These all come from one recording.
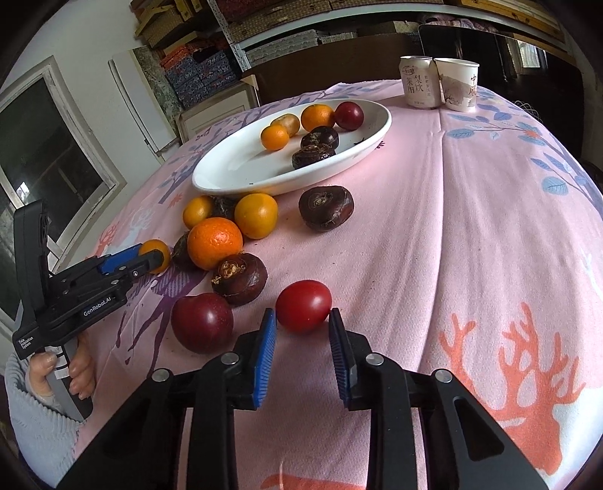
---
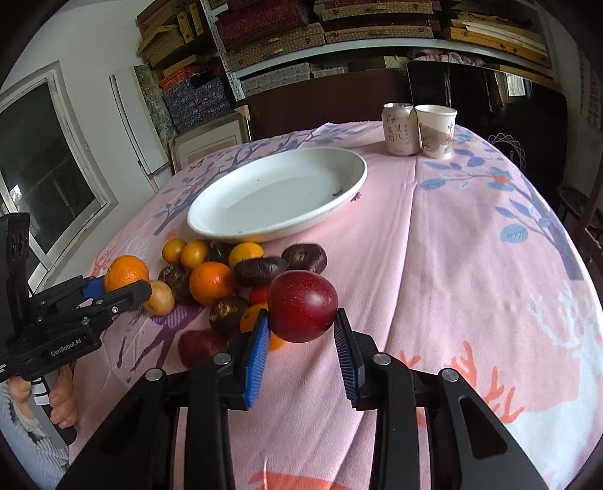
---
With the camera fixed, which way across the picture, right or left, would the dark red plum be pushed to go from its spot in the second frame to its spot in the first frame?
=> left
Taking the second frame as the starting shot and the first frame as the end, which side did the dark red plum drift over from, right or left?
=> right
